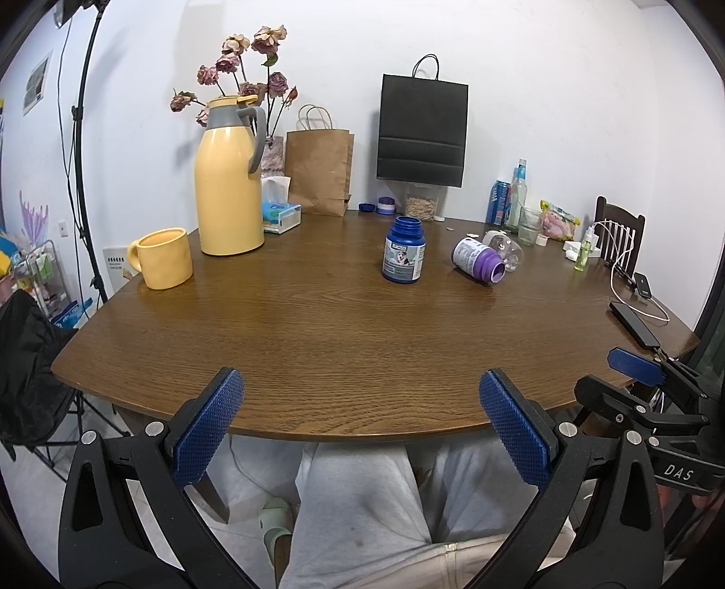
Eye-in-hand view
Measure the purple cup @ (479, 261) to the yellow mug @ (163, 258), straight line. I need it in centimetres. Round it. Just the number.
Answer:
52
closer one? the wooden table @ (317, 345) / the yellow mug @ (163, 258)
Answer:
wooden table
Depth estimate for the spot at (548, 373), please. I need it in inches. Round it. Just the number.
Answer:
11
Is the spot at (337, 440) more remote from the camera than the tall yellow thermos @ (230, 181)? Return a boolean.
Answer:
false
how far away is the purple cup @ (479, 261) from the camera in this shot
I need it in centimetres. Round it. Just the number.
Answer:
45
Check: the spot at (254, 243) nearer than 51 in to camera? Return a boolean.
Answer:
true
